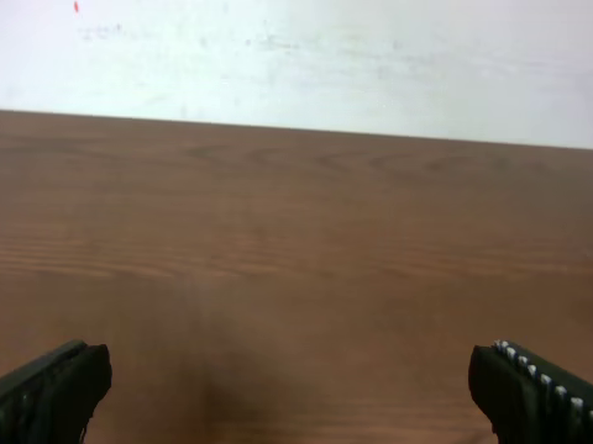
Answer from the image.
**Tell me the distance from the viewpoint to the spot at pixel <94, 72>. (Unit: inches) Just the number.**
24.3

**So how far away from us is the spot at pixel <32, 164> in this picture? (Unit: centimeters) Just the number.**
54.2

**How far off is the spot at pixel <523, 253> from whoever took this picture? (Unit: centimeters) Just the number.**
54.8

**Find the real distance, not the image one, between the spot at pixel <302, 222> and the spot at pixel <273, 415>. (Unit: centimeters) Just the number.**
25.3

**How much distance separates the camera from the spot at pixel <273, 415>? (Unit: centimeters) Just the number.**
33.7

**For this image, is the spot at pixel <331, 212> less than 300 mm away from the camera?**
no

